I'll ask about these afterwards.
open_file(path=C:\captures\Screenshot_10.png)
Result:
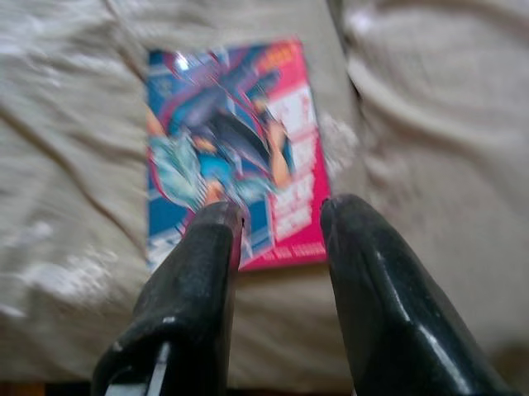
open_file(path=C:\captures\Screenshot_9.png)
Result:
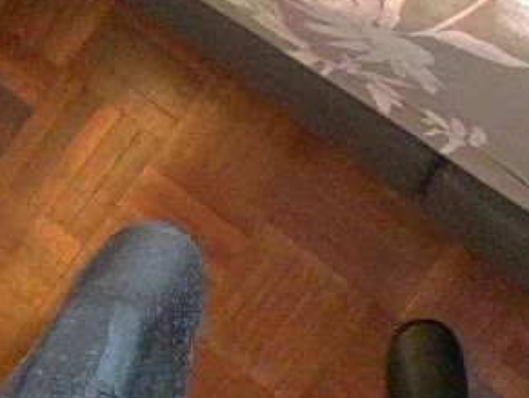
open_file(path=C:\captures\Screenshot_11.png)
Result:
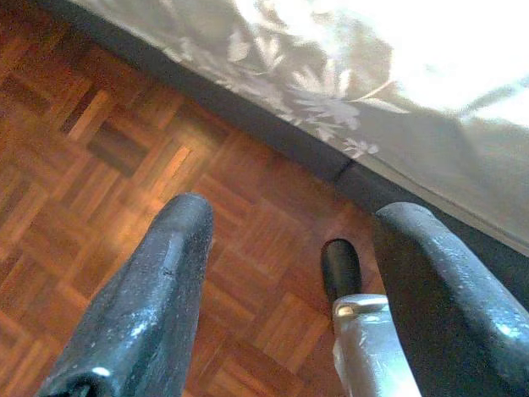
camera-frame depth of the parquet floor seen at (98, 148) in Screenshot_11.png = 30.1 inches
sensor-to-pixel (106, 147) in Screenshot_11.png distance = 30.0 inches
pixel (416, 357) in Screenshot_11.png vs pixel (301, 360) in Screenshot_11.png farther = Pixel (301, 360) in Screenshot_11.png
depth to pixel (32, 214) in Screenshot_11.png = 29.9 inches
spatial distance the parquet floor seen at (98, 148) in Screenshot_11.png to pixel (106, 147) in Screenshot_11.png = 0.8 inches
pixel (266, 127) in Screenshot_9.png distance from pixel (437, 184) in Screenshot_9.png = 9.5 inches
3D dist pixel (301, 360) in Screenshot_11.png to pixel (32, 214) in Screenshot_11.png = 25.9 inches
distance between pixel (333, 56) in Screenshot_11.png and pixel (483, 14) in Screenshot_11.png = 4.6 inches
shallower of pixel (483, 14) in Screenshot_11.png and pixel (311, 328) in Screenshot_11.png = Pixel (483, 14) in Screenshot_11.png
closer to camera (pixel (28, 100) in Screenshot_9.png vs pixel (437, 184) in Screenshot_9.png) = Pixel (437, 184) in Screenshot_9.png
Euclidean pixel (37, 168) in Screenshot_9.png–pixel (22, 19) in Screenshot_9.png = 6.2 inches
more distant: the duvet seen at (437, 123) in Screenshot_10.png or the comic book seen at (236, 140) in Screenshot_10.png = The comic book
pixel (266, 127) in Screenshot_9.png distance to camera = 28.6 inches
